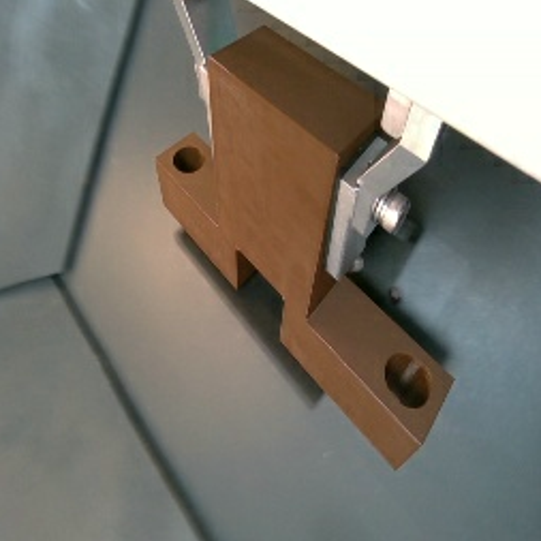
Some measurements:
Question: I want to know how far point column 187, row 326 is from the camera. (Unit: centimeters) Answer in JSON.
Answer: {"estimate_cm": 26.6}

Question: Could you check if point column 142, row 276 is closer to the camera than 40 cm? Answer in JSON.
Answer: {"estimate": true}

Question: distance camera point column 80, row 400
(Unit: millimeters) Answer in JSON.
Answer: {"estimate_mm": 301}

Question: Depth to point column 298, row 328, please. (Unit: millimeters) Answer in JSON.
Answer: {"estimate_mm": 162}

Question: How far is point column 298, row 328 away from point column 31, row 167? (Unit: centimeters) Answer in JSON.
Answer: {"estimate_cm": 29.4}

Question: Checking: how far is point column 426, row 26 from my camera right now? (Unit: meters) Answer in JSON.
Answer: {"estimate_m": 0.066}

